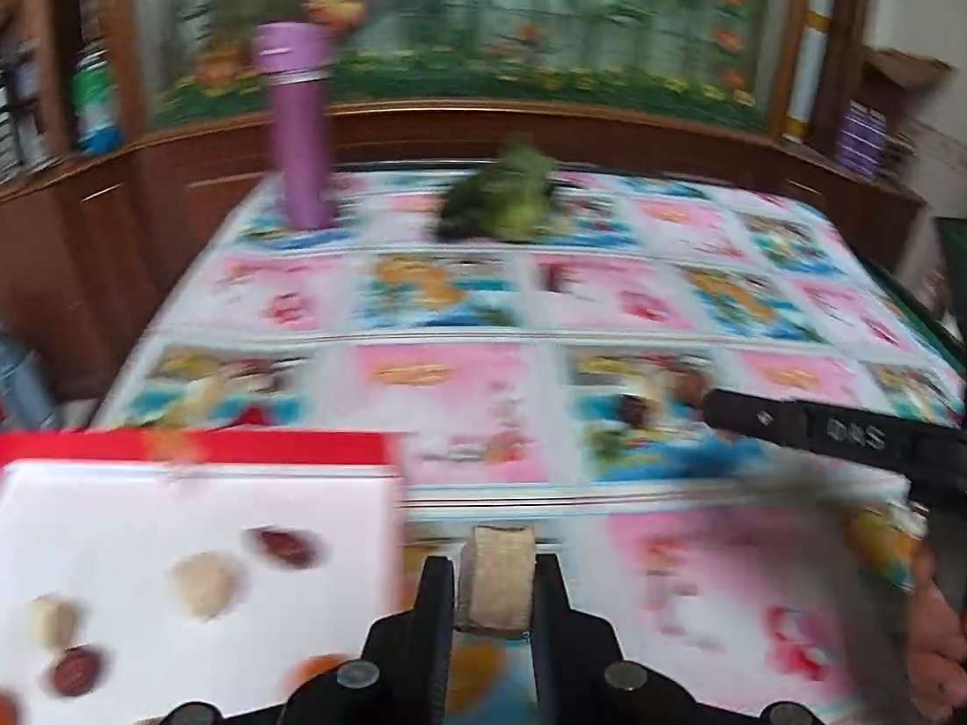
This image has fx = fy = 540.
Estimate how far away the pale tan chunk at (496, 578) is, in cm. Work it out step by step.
Actual size ≈ 2.3 cm
Edge pixels: (492, 635), (500, 527)
Size in the image = √((500 − 492)² + (635 − 527)²) = 108 px
Depth = focal length × actual size ÷ size in the image = 540 × 2.3 ÷ 108 = 11.5 cm
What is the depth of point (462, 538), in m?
0.259
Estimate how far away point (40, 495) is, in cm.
23.4
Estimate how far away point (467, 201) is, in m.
0.455
